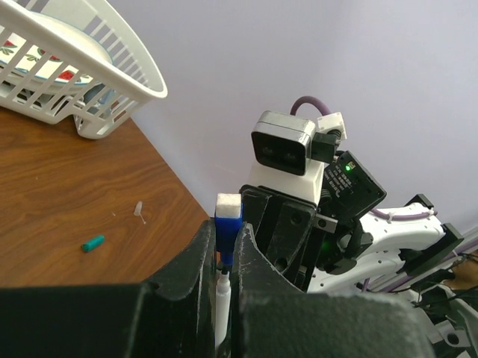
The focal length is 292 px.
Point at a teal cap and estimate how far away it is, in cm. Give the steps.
Position in the image: (93, 243)
Opposite edges: (82, 250), (103, 236)
Size in pixels = √((103 − 82)² + (250 − 236)²) = 25 px
True size ≈ 3.3 cm
Distance = focal length × true size / size in pixels = 292 × 3.3 / 25 = 38.5 cm
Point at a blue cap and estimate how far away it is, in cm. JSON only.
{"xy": [226, 230], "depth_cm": 13.0}
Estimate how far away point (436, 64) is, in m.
0.620
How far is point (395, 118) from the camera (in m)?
0.661
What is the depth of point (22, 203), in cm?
35.7
